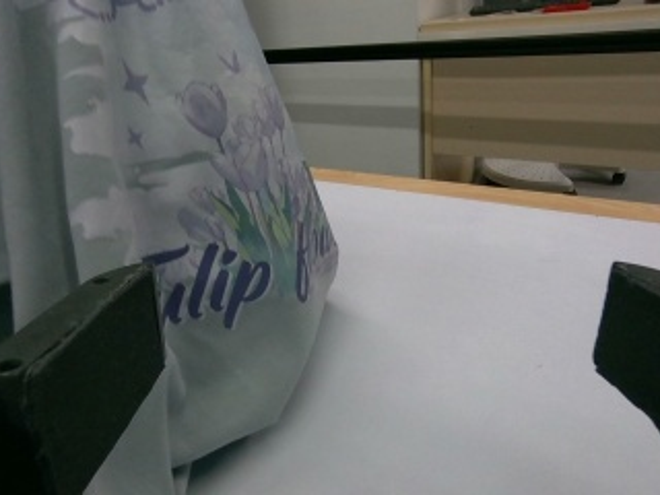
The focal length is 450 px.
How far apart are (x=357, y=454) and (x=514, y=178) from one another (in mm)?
1825

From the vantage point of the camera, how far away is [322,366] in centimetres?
27.0

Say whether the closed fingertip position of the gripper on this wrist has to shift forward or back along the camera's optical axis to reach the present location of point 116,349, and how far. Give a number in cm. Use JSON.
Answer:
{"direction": "back", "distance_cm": 3.5}

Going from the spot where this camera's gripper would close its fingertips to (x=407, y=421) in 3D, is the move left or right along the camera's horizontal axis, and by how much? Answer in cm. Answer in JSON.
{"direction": "right", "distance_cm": 2.9}

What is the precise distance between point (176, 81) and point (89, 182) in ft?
0.187

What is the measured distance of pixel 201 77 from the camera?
0.601 ft

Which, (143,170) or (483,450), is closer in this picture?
(143,170)

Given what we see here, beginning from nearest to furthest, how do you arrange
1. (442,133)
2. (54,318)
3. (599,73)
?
(54,318), (599,73), (442,133)

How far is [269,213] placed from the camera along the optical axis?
0.675ft

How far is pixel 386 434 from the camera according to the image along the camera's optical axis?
22.2 cm

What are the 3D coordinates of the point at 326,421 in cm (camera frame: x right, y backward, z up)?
(-0.1, -23.3, -9.1)

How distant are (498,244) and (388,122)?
1.300 metres

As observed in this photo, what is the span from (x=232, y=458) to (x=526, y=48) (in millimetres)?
1078

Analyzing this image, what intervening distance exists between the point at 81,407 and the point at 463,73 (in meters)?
1.529

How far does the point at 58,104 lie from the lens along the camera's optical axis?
14.3cm

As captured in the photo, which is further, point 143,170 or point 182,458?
point 182,458

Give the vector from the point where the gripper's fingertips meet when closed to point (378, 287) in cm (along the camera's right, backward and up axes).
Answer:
(2.6, -22.7, -2.4)

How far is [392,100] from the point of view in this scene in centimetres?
155.2

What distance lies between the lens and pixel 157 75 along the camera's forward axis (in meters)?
0.173

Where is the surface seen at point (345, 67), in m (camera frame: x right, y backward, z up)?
(0.056, -1.582, 0.639)

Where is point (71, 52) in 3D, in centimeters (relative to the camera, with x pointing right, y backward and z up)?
(-8.2, -14.3, 6.2)

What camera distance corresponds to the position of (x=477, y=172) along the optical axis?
206.7 cm

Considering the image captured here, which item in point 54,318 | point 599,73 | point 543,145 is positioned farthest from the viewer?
point 543,145

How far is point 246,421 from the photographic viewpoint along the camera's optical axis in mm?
206

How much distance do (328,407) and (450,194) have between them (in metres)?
0.356

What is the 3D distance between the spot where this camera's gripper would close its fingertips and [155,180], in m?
0.101

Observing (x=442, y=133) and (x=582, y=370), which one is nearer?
(x=582, y=370)
